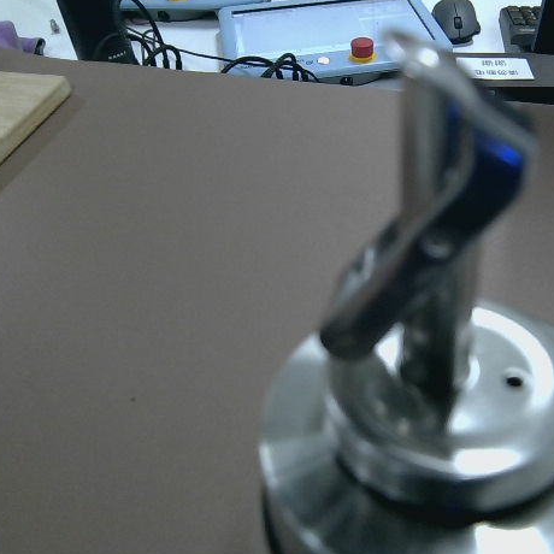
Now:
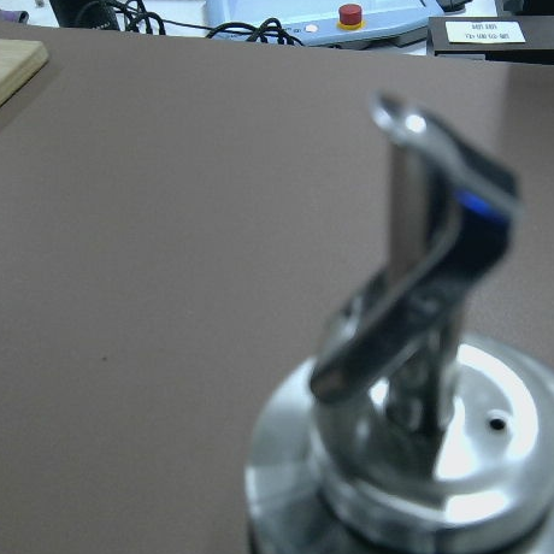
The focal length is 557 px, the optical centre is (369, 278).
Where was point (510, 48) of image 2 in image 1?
[518, 85]
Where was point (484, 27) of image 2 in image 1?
[494, 63]
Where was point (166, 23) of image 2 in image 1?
[183, 53]
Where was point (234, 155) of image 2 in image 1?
[251, 193]
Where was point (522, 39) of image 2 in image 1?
[530, 76]
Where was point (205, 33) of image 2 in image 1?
[221, 65]
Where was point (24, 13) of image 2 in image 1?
[41, 40]
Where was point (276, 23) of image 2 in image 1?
[291, 58]
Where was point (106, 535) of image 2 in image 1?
out of view
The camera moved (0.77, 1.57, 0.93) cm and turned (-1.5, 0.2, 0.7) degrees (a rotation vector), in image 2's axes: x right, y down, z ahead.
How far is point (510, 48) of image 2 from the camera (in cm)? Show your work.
Same point in image 1: (518, 85)
Lens distortion: small
Without the rotation = (518, 85) rotated by (1.5, -0.2, -0.7) degrees = (515, 67)
Shift in y = 67 − 48 = 19 px
Pixels from centre = 67 − 278 = -211 px
Depth = (focal length × move down − pixels from centre × move ahead) / shift = (557 × 1.57 − (-211) × 0.93) / 19 = (874.49 − (-196.23)) / 19 = 1070.72 / 19 = 56.4 cm
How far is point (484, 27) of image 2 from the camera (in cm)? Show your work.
Same point in image 1: (494, 63)
Lens distortion: small
Without the rotation = (494, 63) rotated by (1.5, -0.2, -0.7) degrees = (491, 45)
Shift in y = 45 − 27 = 18 px
Pixels from centre = 45 − 278 = -233 px
Depth = (focal length × move down − pixels from centre × move ahead) / shift = (557 × 1.57 − (-233) × 0.93) / 18 = (874.49 − (-216.69)) / 18 = 1091.18 / 18 = 60.6 cm
